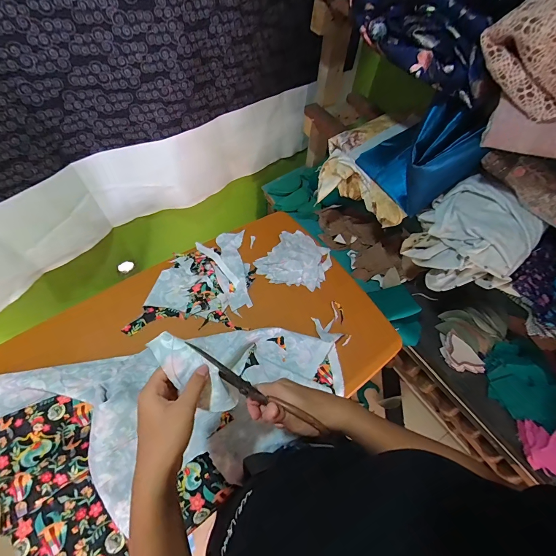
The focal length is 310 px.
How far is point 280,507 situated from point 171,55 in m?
0.821

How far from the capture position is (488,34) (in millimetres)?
391

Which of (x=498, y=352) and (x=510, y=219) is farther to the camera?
(x=498, y=352)

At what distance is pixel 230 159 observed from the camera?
939mm

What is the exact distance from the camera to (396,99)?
0.875m

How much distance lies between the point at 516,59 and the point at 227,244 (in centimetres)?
60.9

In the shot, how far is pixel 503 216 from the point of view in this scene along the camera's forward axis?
55.1 centimetres

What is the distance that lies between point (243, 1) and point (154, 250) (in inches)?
28.46

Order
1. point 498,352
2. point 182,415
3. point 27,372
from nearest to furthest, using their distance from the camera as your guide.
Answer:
point 182,415 → point 27,372 → point 498,352

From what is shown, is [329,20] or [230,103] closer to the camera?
[329,20]

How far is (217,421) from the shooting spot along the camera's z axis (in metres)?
0.533

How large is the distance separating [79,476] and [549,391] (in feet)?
3.193

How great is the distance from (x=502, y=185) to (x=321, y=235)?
45.8cm

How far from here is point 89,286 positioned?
1016mm

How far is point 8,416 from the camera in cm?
53.9

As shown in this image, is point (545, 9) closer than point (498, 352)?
Yes

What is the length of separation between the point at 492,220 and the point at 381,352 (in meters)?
0.355

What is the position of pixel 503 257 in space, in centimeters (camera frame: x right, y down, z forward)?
(39.3, -3.5, 53.6)

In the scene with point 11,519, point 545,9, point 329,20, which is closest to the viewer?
point 545,9

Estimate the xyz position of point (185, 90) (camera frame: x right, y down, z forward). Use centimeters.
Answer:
(-20.8, -42.4, 69.5)

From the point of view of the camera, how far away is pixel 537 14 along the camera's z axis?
0.354 m

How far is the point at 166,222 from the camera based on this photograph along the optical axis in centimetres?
102.5

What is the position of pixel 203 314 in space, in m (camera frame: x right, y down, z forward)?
(-0.163, 0.080, 0.673)
